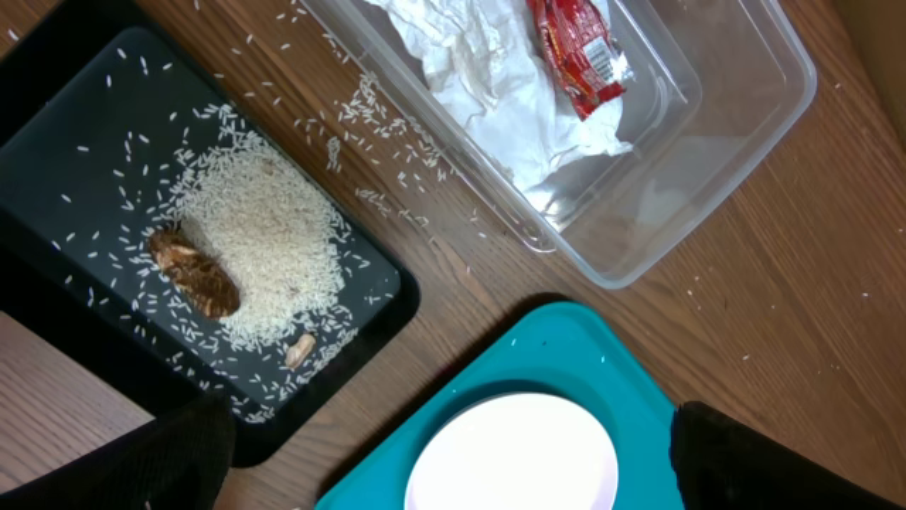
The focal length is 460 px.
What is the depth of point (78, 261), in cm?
29.8
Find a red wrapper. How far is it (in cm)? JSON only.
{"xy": [579, 53], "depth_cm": 31.2}
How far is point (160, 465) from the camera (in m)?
0.072
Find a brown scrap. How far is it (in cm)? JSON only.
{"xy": [197, 269], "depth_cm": 30.1}
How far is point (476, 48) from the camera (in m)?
0.301
